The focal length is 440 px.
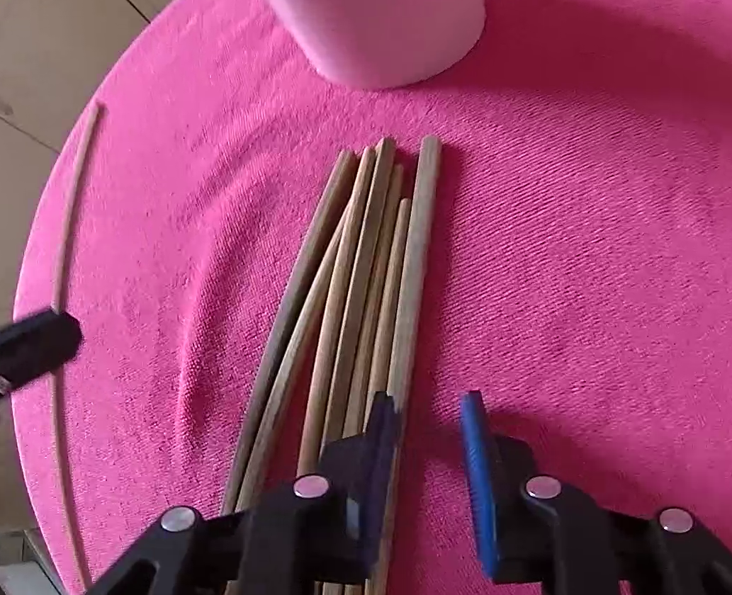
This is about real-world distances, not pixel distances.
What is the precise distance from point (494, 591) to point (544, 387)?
0.070 meters

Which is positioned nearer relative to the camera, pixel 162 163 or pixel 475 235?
pixel 475 235

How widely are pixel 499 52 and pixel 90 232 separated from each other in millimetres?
221

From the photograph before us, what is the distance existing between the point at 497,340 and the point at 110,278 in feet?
0.593

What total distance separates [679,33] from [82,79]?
4.049 ft

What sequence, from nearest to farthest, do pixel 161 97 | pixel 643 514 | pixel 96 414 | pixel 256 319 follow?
1. pixel 643 514
2. pixel 256 319
3. pixel 96 414
4. pixel 161 97

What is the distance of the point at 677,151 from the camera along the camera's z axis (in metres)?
0.119

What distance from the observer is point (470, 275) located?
13.6 cm

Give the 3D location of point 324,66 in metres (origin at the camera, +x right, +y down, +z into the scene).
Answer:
(-0.020, -0.095, 0.162)

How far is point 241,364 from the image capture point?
15.6 centimetres

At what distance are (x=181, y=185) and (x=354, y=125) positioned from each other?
8.6 cm

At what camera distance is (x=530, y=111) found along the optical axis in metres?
0.140

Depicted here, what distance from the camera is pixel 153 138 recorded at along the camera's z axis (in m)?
0.201

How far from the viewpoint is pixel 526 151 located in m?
0.137

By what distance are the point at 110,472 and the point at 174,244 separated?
4.40 inches

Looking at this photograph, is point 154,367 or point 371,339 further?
point 154,367

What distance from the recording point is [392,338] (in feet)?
0.450

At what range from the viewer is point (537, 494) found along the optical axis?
73 mm

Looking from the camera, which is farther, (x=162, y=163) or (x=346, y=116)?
(x=162, y=163)

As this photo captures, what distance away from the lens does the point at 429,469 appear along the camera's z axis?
12.8 cm

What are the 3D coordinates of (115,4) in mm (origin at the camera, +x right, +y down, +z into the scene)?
(-694, -752, 812)

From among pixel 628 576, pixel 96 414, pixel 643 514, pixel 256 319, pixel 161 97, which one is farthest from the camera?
pixel 161 97

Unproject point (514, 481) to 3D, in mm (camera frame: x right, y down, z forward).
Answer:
(29, 38, 80)
